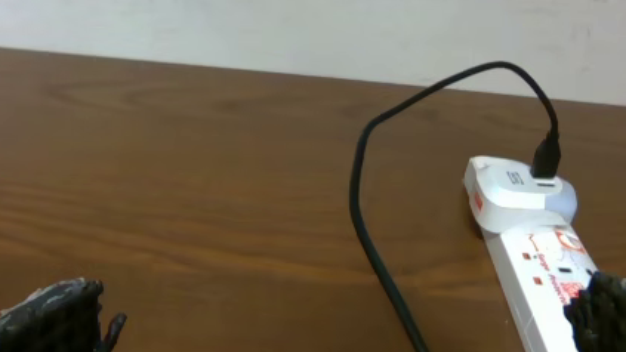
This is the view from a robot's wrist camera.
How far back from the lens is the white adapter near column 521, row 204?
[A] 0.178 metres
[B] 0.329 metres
B
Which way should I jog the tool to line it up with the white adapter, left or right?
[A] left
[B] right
B
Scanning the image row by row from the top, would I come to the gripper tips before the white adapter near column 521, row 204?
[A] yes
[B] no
B
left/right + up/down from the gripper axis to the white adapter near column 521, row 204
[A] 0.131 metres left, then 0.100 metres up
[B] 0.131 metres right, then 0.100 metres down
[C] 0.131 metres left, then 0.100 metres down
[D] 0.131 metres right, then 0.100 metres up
B
